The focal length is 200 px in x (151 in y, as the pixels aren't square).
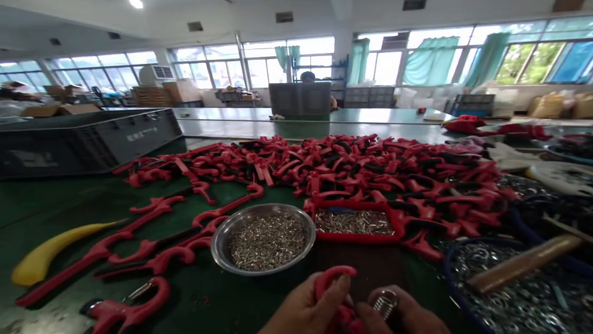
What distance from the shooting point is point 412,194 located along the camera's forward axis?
0.513 metres

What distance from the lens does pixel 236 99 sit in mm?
6428

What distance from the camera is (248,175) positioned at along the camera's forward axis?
26.12 inches

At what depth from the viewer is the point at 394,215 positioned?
42.4cm

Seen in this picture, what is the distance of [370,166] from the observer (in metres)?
0.542

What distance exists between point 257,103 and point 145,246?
602.5 cm

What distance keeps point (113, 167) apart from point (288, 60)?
591.9 centimetres

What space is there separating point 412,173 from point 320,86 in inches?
61.33

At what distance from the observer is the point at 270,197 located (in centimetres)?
58.3

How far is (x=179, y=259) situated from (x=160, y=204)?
0.230 metres

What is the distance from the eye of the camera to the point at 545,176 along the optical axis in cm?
53.2

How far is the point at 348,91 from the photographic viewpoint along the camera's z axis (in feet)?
16.524

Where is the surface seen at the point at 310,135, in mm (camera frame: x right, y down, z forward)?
(113, -343, 1547)

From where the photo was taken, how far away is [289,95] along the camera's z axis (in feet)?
6.237

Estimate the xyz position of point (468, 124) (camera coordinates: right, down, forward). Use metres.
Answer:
(1.100, -0.359, 1.166)

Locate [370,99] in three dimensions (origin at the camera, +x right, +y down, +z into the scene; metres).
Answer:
(1.859, -2.232, 4.629)
